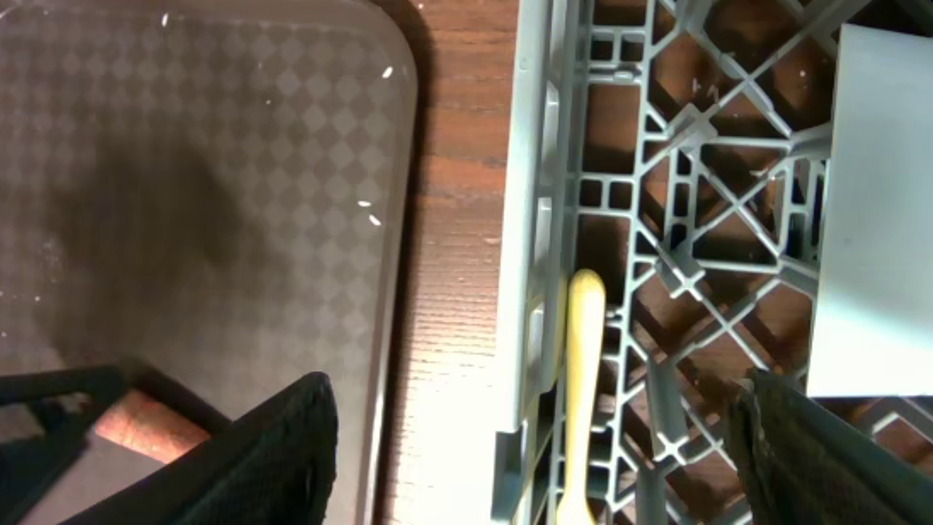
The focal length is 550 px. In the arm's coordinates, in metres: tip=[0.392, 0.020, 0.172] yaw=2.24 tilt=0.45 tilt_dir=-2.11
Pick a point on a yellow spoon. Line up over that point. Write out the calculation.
Yellow spoon: pixel (586, 285)
Spot straight below the gripper: (586, 294)
Offset right in the picture ~ 0.000 m
Offset up in the picture ~ 0.004 m
Picture right, in the arm's axes = (cos(yaw), sin(yaw)) = (cos(2.24), sin(2.24)) = (-0.620, 0.784)
Picture up, in the arm's axes = (-sin(yaw), cos(yaw)) = (-0.784, -0.620)
Move = offset right * picture right + offset up * picture up = 0.000 * (-0.620, 0.784) + 0.004 * (-0.784, -0.620) = (-0.003, -0.002) m
Goal = tip + move = (0.392, 0.020) + (-0.003, -0.002) = (0.389, 0.018) m
Distance to move = sqrt((-0.003)**2 + (-0.002)**2) = 0.004 m
Lined up already (within 0.02 m)? 0.004 < 0.02, so yes
